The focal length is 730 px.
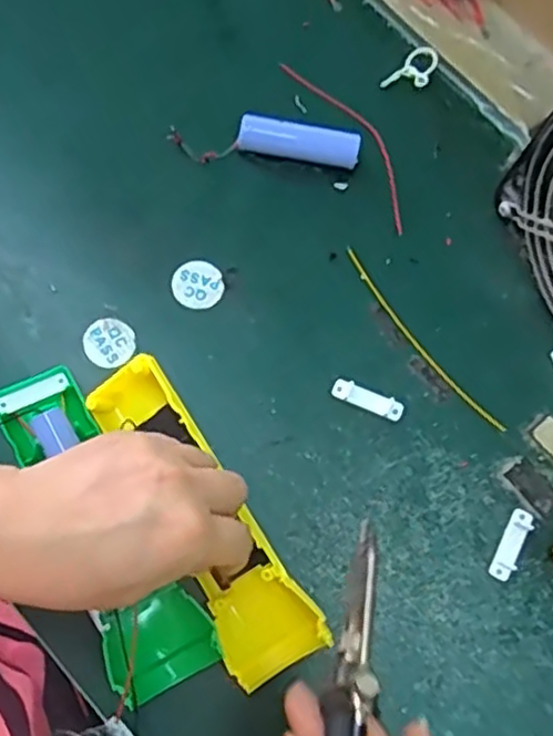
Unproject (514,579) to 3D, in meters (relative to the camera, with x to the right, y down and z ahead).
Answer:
(0.118, 0.106, 0.370)

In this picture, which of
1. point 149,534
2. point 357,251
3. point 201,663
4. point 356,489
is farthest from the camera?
point 357,251

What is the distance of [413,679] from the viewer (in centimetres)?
35.2

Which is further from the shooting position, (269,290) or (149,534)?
(269,290)

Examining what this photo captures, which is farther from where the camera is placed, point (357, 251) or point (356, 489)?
point (357, 251)

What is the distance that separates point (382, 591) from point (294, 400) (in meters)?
0.107

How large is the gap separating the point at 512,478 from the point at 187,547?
0.192 m

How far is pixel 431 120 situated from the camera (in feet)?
1.461

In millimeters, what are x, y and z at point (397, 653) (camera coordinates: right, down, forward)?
(59, 140, 354)

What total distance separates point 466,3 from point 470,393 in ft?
0.777

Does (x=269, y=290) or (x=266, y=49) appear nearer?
(x=269, y=290)

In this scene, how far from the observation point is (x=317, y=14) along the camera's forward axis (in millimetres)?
462

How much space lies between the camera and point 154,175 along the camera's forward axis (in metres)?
0.416

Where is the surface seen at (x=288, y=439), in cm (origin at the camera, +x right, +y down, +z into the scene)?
(0.6, 3.8, 38.2)

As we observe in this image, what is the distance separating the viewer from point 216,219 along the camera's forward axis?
16.31 inches

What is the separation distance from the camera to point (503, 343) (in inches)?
16.20

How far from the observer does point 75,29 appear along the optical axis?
0.437m

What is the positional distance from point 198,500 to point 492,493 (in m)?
0.174

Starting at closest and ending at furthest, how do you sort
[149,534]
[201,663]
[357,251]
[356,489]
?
[149,534], [201,663], [356,489], [357,251]

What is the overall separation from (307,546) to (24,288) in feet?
0.665

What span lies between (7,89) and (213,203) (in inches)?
5.37

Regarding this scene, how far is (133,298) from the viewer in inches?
15.53

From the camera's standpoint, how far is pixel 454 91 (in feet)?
1.487
